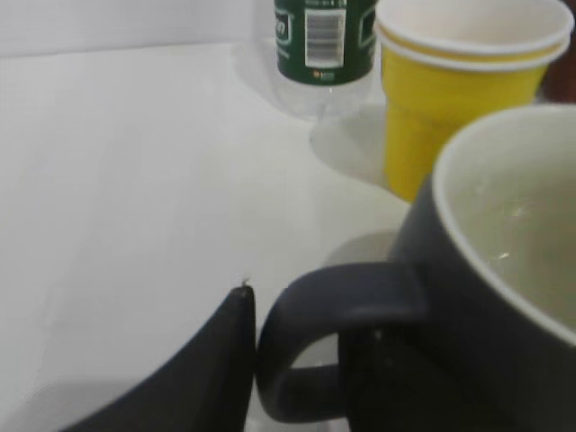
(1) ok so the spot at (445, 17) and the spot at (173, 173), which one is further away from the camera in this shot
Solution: The spot at (173, 173) is deeper.
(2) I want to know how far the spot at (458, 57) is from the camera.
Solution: The depth is 14.9 centimeters.
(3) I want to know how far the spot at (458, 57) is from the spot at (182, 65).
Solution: I'd say 22.6 centimeters.
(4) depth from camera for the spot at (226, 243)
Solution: Roughly 19.2 centimeters.
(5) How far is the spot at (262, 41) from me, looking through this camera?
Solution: 35.1 centimeters from the camera.
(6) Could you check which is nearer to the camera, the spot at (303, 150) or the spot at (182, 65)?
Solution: Looks like the spot at (303, 150).
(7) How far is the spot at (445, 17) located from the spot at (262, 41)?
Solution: Just about 18.2 centimeters.
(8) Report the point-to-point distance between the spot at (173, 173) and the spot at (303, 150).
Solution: Roughly 7.0 centimeters in a straight line.
